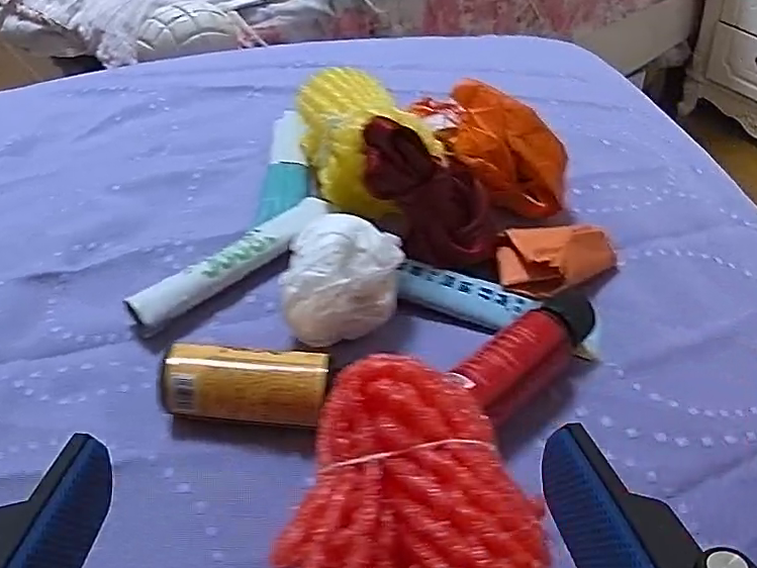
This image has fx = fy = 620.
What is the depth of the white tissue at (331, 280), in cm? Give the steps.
Physical size ≈ 3.8 cm
Edges: (283, 273), (396, 291)
Apparent size = √((396 − 283)² + (291 − 273)²) = 114 px
Distance = focal length × physical size / apparent size = 620 × 3.8 / 114 = 20.7 cm
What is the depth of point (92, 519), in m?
0.10
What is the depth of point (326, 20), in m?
0.61
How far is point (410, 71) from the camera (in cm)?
38.0
